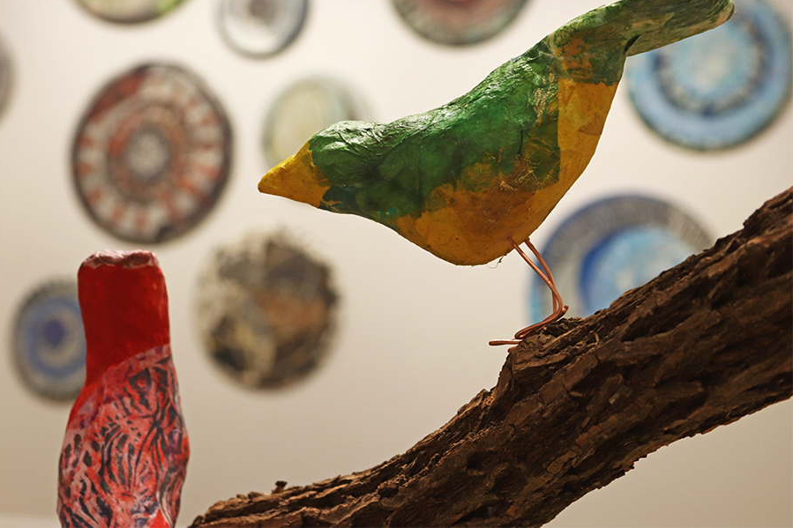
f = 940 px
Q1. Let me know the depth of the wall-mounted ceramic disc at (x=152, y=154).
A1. 1.51 m

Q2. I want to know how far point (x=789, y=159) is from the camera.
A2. 1.29 m

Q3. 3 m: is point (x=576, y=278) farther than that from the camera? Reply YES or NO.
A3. NO

